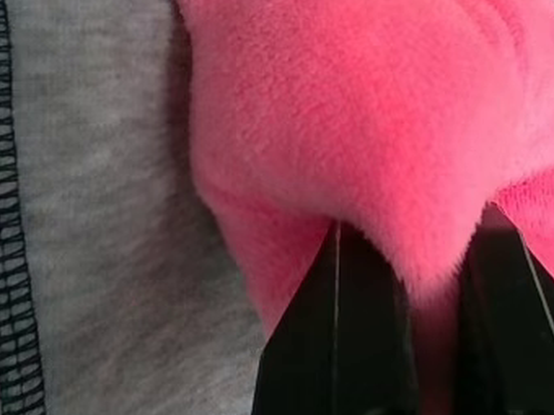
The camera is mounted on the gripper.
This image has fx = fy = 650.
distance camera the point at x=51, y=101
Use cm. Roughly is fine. 9 cm
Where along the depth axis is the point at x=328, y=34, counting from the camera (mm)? 70 mm
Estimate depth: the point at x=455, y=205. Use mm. 66 mm
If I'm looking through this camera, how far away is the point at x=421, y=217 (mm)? 65 mm
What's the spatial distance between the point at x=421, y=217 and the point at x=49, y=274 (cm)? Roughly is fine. 6 cm
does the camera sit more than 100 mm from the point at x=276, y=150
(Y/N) N
